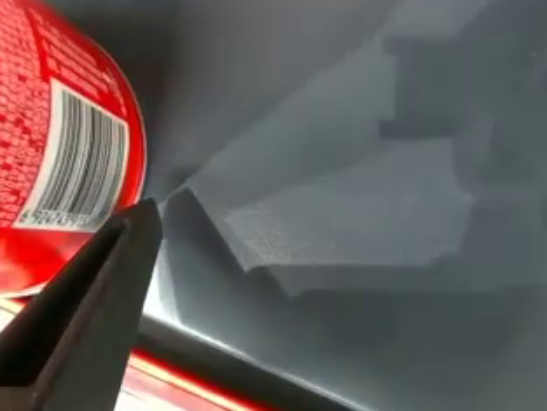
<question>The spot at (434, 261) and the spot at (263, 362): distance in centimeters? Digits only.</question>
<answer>4.9</answer>
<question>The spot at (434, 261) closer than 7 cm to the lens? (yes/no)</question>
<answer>No</answer>
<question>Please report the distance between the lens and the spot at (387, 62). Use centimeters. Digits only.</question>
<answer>14.8</answer>
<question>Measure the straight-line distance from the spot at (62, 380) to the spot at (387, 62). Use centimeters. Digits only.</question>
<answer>10.7</answer>
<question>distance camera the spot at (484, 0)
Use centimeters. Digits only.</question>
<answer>14.8</answer>
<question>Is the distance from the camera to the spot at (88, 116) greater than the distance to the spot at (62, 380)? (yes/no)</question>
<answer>Yes</answer>
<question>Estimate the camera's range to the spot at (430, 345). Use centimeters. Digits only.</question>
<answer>13.7</answer>
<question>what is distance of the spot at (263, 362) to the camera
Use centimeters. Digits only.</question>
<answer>14.0</answer>
